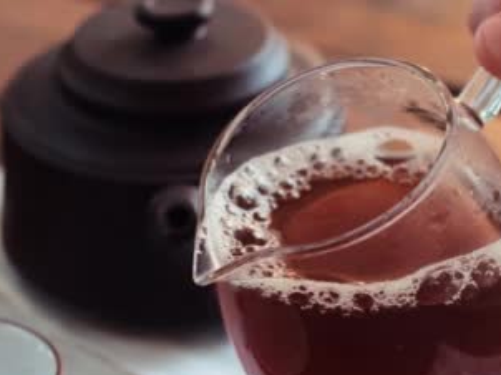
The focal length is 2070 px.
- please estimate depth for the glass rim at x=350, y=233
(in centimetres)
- 49.9 cm.
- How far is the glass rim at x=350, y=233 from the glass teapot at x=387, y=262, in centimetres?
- 1.7 cm.
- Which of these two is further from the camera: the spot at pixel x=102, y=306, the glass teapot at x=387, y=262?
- The spot at pixel x=102, y=306.
